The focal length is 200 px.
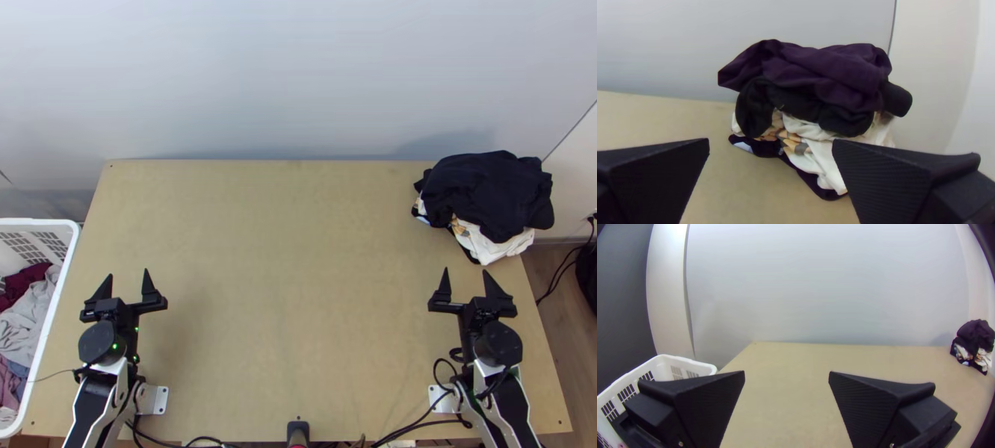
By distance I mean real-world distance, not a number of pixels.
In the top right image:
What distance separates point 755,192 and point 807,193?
7.7 cm

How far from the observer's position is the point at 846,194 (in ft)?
0.936

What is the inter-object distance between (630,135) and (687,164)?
0.347 meters

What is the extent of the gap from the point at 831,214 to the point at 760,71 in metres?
0.230

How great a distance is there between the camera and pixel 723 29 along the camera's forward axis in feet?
1.655

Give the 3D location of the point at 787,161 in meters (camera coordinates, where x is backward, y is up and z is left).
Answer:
(-0.339, -0.087, 0.015)

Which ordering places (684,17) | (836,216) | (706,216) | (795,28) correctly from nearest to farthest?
(706,216), (836,216), (684,17), (795,28)

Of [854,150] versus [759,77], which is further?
[759,77]

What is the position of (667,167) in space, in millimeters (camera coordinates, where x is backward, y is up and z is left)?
(-62, -23, 48)

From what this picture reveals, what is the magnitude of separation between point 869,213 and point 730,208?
208mm

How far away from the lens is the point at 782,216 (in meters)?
0.232

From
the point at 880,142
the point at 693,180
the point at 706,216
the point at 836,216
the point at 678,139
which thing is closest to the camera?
the point at 693,180

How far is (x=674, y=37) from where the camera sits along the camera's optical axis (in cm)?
46.8

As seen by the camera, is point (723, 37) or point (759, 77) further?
point (723, 37)

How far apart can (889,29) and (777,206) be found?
716mm

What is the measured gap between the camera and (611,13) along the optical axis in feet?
1.167

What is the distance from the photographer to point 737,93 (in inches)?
23.13

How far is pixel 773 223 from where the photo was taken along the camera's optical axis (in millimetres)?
220

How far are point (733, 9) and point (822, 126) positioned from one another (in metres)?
0.440

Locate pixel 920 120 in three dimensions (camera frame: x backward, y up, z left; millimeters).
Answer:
(-860, -56, -633)

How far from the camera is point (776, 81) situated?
253 millimetres

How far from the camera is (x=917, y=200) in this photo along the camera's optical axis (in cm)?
4.9
